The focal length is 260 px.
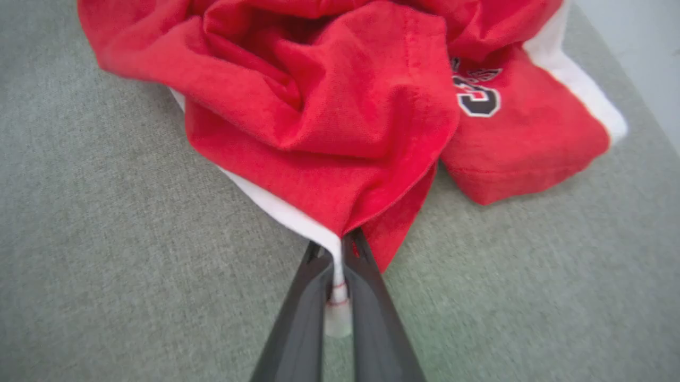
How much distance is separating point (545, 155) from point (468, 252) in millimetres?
56

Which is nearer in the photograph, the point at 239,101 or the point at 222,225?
the point at 239,101

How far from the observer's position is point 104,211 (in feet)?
0.40

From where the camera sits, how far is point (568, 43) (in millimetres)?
188

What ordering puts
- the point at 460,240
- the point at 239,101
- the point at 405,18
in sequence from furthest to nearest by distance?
the point at 460,240 > the point at 405,18 > the point at 239,101

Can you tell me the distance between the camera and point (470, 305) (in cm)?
12.2

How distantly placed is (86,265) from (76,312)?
21 mm

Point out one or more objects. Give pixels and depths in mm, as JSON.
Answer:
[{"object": "white hem", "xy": [276, 209], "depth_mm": 103}]

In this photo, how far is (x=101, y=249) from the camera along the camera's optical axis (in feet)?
0.39

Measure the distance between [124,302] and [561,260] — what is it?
21.4 centimetres

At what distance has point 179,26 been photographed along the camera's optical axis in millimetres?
91

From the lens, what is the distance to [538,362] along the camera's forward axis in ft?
0.39

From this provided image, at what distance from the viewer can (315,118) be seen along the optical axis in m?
0.09

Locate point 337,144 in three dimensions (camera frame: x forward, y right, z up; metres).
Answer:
(0.094, 0.000, 0.017)

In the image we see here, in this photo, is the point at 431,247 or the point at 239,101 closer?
the point at 239,101

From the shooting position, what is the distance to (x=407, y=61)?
104 millimetres

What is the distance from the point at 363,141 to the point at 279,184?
36mm

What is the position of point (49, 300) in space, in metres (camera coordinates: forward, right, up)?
(0.117, -0.136, -0.051)
